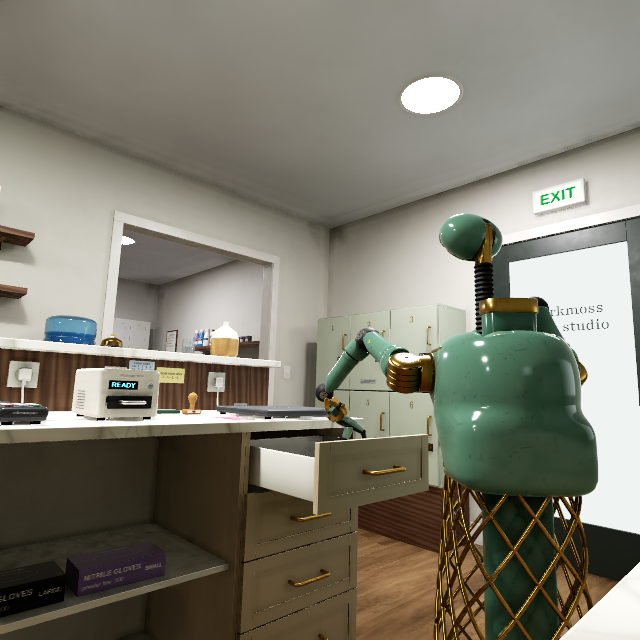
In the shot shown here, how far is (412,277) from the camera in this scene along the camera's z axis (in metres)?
3.773

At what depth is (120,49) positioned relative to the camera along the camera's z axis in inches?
87.39

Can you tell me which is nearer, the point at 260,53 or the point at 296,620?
the point at 296,620

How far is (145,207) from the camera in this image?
327.0 centimetres

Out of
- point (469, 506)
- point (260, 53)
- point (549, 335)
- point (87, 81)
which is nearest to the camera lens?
point (549, 335)

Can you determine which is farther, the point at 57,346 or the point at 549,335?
the point at 57,346

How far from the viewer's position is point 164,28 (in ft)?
6.826

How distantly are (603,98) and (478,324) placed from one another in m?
2.192

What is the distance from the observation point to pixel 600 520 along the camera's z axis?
261.7 cm

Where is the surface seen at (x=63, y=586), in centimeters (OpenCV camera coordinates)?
(-60.6, 63.0, 107.5)

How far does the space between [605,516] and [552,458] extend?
7.767 ft

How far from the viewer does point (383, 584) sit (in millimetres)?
2394

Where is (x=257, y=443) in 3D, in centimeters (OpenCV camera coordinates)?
(-21.8, 43.1, 158.7)

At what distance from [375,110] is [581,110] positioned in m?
1.162

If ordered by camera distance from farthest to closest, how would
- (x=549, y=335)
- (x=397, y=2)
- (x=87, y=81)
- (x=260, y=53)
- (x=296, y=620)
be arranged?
(x=87, y=81) > (x=260, y=53) > (x=397, y=2) > (x=296, y=620) > (x=549, y=335)

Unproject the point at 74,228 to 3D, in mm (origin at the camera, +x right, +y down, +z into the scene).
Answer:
(-1581, -589, 2928)

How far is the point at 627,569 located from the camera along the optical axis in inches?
97.76

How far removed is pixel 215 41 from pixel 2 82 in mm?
1293

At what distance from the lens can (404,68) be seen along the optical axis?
2289mm

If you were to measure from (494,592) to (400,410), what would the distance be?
245.4 centimetres

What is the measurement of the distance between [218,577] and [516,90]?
103.80 inches

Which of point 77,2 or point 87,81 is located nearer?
point 77,2

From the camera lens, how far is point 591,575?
8.545 ft
